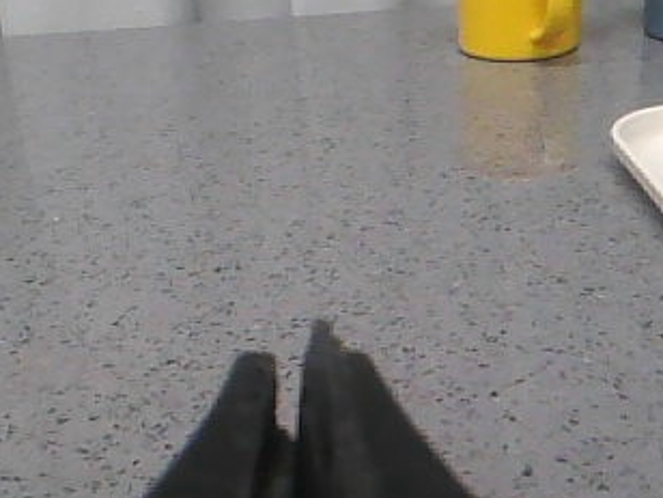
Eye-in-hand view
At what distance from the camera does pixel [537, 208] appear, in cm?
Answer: 38.9cm
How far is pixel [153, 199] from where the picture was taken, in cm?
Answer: 42.2cm
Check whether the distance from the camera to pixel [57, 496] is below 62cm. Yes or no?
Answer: yes
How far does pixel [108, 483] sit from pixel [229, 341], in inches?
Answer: 2.7in
